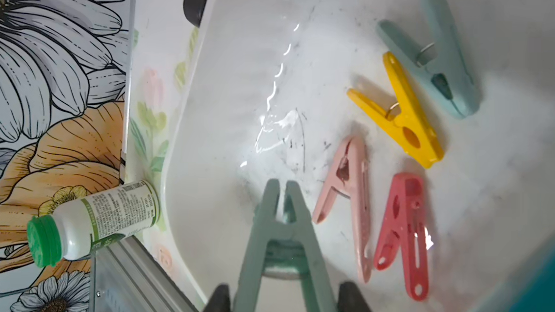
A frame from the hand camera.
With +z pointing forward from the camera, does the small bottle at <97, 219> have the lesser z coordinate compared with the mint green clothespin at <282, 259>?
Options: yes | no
no

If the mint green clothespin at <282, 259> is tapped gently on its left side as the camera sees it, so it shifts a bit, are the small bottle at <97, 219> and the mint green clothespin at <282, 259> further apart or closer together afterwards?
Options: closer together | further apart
further apart

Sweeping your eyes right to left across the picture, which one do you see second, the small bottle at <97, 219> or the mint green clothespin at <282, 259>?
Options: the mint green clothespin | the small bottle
the small bottle

